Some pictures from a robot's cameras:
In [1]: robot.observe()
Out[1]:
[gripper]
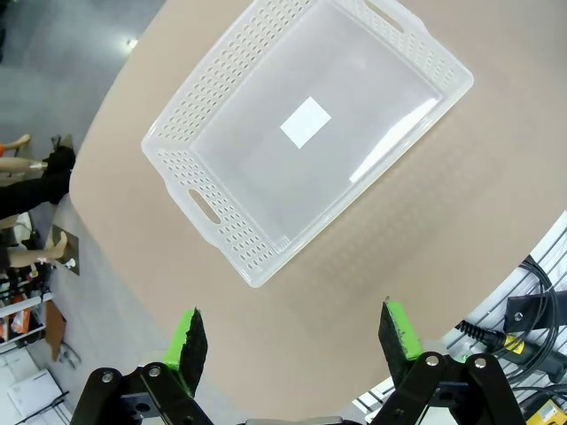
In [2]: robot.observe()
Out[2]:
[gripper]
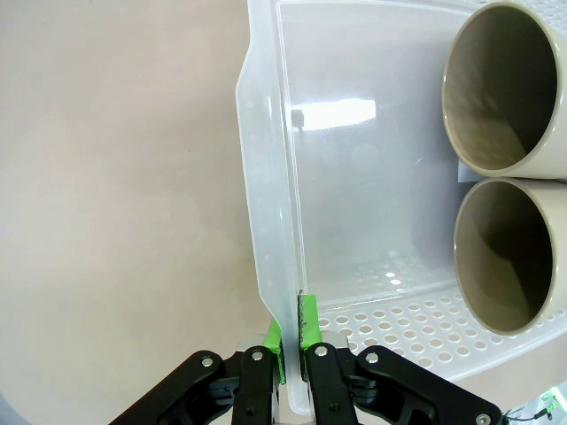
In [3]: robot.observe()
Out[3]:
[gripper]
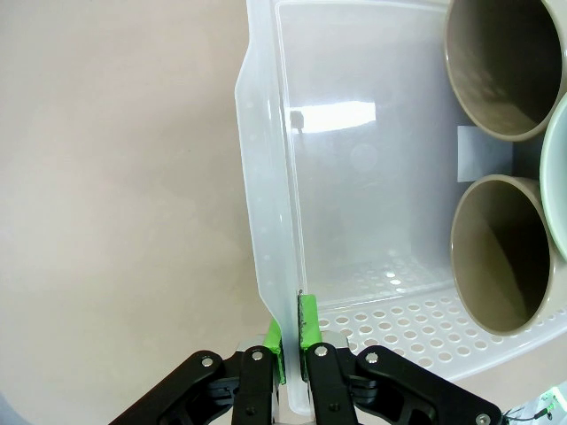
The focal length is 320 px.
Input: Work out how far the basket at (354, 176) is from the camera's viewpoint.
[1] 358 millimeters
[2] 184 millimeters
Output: [2]
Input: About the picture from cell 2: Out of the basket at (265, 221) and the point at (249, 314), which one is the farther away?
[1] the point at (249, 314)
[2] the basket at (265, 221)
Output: [1]
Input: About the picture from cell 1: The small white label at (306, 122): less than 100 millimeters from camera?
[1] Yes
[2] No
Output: [2]
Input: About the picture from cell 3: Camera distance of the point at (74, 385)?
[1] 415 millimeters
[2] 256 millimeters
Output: [2]
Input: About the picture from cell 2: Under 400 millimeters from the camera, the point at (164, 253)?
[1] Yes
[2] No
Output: [1]
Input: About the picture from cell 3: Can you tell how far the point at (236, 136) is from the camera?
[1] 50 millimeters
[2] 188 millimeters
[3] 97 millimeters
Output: [2]
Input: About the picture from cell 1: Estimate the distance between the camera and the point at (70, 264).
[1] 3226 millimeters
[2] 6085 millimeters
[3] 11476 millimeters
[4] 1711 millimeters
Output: [4]
